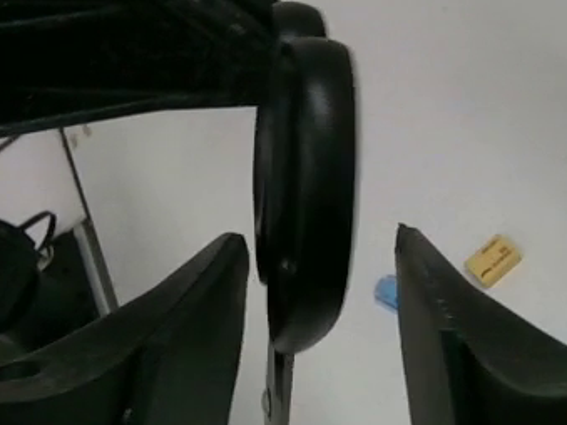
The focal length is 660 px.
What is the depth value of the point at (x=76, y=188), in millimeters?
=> 720
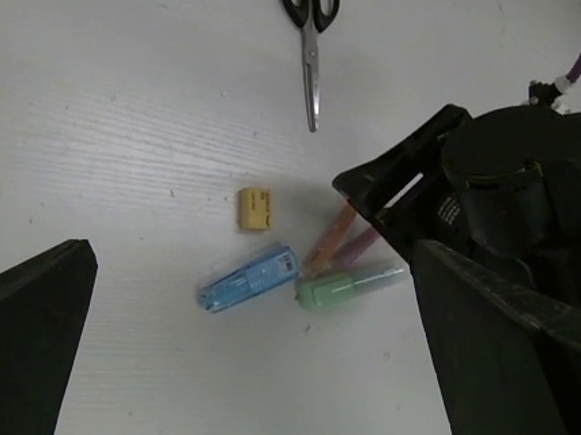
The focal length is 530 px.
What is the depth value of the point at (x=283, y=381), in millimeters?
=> 414
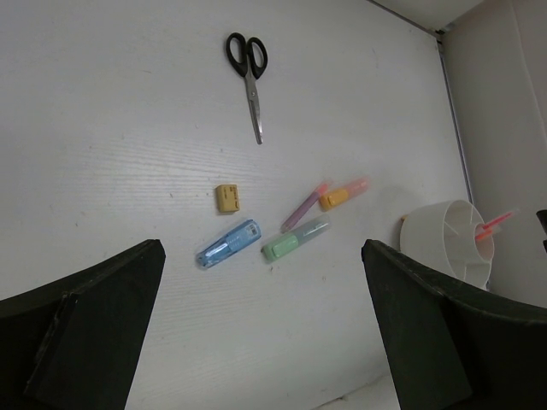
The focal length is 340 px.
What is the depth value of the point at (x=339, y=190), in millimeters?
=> 505
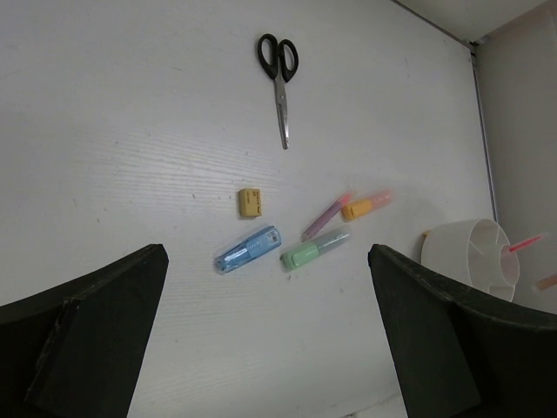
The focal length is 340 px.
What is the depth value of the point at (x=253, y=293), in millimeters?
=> 394
